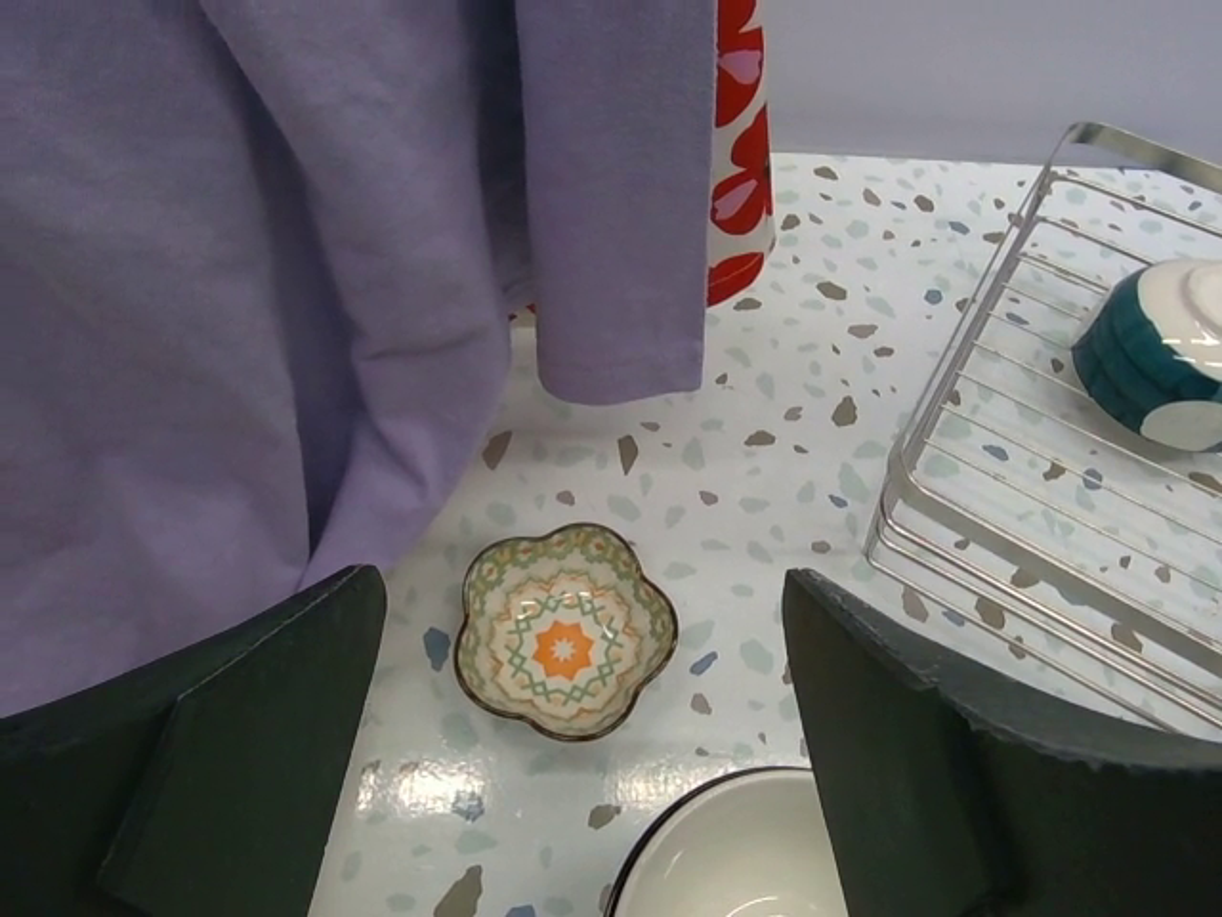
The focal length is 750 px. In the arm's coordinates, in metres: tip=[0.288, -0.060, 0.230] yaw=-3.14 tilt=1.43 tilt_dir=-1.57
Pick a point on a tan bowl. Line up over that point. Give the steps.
Tan bowl: pixel (566, 635)
Going straight down, the gripper lands at: (578, 794)
Gap right in the picture ~ -0.009 m
Gap up in the picture ~ 0.070 m
Picture right, in the arm's axes = (cos(yaw), sin(yaw)) = (cos(-3.14), sin(-3.14)) = (-1.000, -0.002)
Picture up, in the arm's axes = (-sin(yaw), cos(yaw)) = (0.002, -1.000)
Move = gap right * picture right + gap up * picture up = -0.009 * (-1.000, -0.002) + 0.070 * (0.002, -1.000) = (0.009, -0.070) m
New position = tip + move = (0.288, -0.060) + (0.009, -0.070) = (0.297, -0.130) m
Length of the move = sqrt(0.009**2 + (-0.070)**2) = 0.071 m
Lined up before moving (within 0.02 m)? 0.071 >= 0.02, so no
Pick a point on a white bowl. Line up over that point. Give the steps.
White bowl: pixel (739, 849)
Going straight down, the gripper lands at: (578, 794)
Gap right in the picture ~ 0.055 m
Gap up in the picture ~ -0.031 m
Picture right, in the arm's axes = (cos(yaw), sin(yaw)) = (cos(-3.14), sin(-3.14)) = (-1.000, -0.002)
Picture up, in the arm's axes = (-sin(yaw), cos(yaw)) = (0.002, -1.000)
Move = gap right * picture right + gap up * picture up = 0.055 * (-1.000, -0.002) + (-0.031) * (0.002, -1.000) = (-0.055, 0.031) m
New position = tip + move = (0.288, -0.060) + (-0.055, 0.031) = (0.233, -0.029) m
Length of the move = sqrt((-0.055)**2 + 0.031**2) = 0.063 m
Lined up before moving (within 0.02 m)? 0.063 >= 0.02, so no
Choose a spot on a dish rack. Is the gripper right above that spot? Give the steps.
Dish rack: pixel (1062, 535)
Going straight down, the gripper lands at: (578, 794)
Gap right in the picture ~ 0.267 m
Gap up in the picture ~ 0.136 m
Picture right, in the arm's axes = (cos(yaw), sin(yaw)) = (cos(-3.14), sin(-3.14)) = (-1.000, -0.002)
Picture up, in the arm's axes = (-sin(yaw), cos(yaw)) = (0.002, -1.000)
Move = gap right * picture right + gap up * picture up = 0.267 * (-1.000, -0.002) + 0.136 * (0.002, -1.000) = (-0.267, -0.137) m
New position = tip + move = (0.288, -0.060) + (-0.267, -0.137) = (0.021, -0.197) m
Length of the move = sqrt((-0.267)**2 + (-0.137)**2) = 0.300 m
Lined up (within 0.02 m)? 0.300 >= 0.02, so no
